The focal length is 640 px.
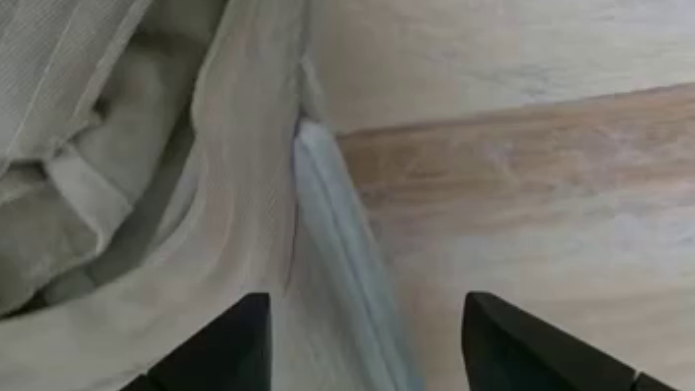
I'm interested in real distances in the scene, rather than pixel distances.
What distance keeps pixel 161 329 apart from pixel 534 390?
10.1cm

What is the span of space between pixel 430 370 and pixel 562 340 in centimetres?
8.3

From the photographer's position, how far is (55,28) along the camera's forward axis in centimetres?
11.4

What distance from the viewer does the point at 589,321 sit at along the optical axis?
157 millimetres

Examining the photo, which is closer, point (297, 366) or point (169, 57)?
point (169, 57)

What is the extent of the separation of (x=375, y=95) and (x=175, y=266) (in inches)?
2.41

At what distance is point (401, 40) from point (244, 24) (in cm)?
3.5

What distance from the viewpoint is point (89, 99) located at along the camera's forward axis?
0.404 ft

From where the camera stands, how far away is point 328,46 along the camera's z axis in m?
0.14

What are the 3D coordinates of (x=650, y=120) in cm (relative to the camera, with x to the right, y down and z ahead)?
(6.5, -1.6, 14.1)

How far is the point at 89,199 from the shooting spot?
13.4cm

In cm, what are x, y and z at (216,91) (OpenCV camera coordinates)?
(-2.8, -2.2, 13.3)

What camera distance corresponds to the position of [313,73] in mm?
141

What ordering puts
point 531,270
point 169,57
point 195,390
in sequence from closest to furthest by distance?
point 195,390, point 169,57, point 531,270

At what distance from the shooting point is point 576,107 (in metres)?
0.14

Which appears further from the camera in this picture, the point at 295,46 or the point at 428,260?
the point at 428,260

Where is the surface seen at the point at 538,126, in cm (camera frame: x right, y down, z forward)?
(4.2, -1.5, 14.4)

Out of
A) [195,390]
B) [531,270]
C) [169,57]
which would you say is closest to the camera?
[195,390]

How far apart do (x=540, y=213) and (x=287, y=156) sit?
60 millimetres

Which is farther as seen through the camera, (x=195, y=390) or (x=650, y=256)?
(x=650, y=256)

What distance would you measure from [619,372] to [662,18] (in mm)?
87

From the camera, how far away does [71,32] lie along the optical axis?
11.5 centimetres

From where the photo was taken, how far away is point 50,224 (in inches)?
5.49
